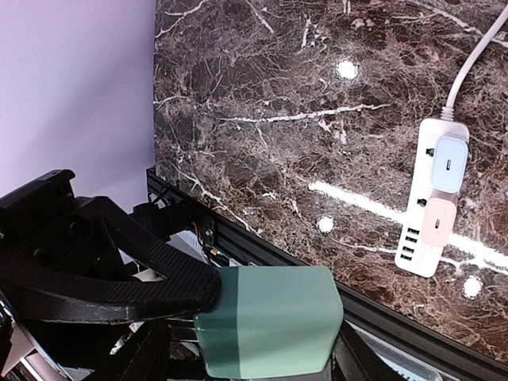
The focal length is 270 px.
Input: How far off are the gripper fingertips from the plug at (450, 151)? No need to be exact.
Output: Estimated at 7 in.
